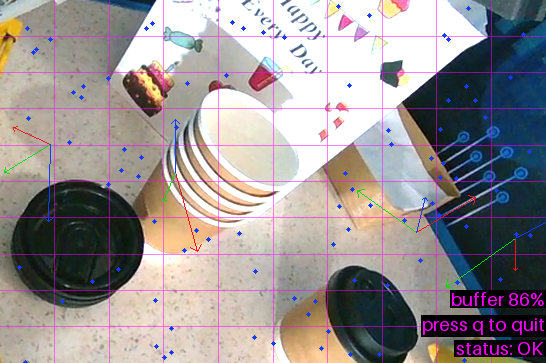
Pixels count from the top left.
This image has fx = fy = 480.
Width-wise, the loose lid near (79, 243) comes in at 95 millimeters.
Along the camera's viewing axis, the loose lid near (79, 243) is 353 millimeters out.
